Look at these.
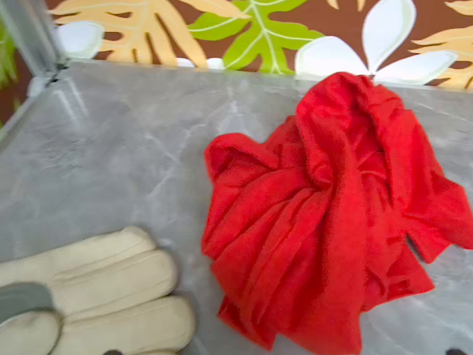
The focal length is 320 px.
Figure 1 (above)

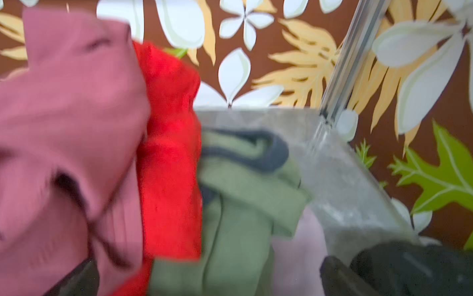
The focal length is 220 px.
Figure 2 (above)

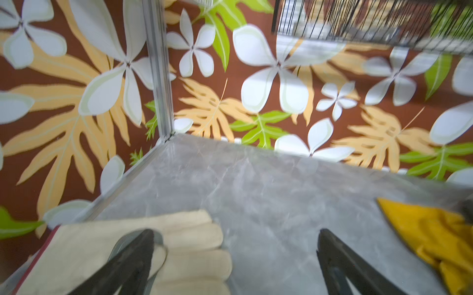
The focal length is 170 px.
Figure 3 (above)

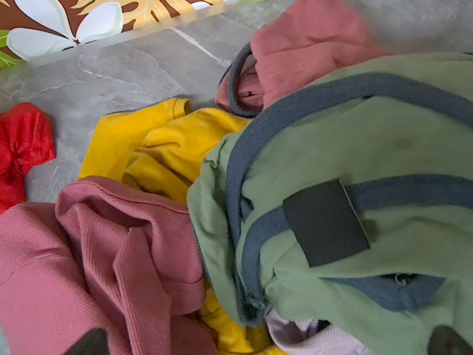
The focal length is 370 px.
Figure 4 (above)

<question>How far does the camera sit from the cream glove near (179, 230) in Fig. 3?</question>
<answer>25.7 cm or so.</answer>
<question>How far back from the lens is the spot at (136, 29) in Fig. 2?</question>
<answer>Around 37.4 cm.</answer>
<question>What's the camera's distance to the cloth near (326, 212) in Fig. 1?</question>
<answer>I'd say 23.0 cm.</answer>
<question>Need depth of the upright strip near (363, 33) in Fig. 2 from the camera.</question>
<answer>Estimated at 42.2 cm.</answer>
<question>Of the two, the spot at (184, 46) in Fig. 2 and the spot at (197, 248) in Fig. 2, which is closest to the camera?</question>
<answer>That's the spot at (197, 248) in Fig. 2.</answer>
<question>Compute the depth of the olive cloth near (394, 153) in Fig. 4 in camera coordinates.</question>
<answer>Somewhere near 19.5 cm.</answer>
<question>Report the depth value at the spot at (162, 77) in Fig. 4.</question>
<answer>It's roughly 46.9 cm from the lens.</answer>
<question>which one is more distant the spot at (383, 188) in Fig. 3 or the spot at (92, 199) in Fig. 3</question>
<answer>The spot at (383, 188) in Fig. 3 is the farther one.</answer>
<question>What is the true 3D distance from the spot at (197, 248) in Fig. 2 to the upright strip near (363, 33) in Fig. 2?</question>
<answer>Estimated: 45.3 cm.</answer>
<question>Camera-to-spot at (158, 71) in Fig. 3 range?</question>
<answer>Roughly 45.7 cm from the viewpoint.</answer>
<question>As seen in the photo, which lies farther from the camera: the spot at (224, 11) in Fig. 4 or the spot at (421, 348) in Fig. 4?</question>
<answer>The spot at (224, 11) in Fig. 4 is further.</answer>
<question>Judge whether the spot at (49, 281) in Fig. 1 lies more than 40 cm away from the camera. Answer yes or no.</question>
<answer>No</answer>
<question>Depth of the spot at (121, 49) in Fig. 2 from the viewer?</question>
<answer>13.8 cm, roughly.</answer>
